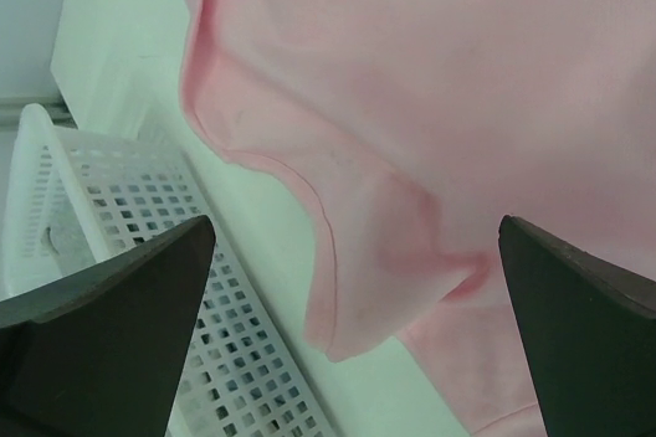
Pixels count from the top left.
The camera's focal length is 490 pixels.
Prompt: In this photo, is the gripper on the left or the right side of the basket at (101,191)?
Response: right

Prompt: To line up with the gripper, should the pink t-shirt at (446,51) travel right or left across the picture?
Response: left

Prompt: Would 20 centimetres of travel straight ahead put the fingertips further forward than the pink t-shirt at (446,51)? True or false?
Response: True.

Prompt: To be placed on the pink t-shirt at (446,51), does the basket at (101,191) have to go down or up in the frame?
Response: up

